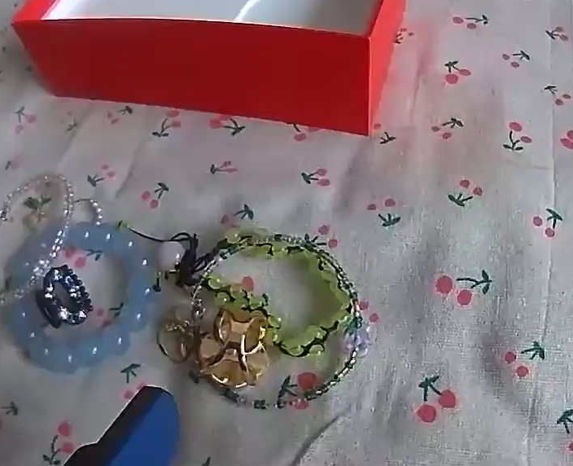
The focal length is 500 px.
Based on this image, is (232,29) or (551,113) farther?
(551,113)

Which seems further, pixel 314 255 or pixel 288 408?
pixel 314 255

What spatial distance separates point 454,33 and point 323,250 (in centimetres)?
14.0

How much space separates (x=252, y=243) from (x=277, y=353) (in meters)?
0.041

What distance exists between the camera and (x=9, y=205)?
0.719 ft

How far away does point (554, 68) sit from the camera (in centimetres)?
21.2

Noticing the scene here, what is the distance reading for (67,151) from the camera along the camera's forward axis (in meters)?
0.229

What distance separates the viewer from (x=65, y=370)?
0.580ft

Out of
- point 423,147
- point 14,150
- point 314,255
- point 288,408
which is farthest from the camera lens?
point 14,150

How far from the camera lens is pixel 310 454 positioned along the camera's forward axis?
0.481 feet

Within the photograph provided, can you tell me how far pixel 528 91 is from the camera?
8.11 inches

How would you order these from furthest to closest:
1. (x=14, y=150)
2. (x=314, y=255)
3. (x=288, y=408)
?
(x=14, y=150)
(x=314, y=255)
(x=288, y=408)

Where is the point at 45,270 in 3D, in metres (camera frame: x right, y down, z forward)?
(-0.105, 0.015, 0.200)

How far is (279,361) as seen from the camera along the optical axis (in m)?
0.167

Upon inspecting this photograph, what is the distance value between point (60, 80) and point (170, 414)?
0.667 feet

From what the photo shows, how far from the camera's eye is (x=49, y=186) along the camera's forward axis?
22.0cm

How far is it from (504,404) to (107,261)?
0.159 m

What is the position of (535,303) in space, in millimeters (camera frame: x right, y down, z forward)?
(85, 25, 157)

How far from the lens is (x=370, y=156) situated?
0.665ft

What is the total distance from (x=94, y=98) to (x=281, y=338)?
0.541 ft

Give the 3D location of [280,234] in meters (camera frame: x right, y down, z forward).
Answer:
(-0.002, 0.000, 0.187)

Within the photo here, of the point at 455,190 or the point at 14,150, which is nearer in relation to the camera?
the point at 455,190

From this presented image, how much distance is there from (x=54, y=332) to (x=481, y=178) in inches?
7.15
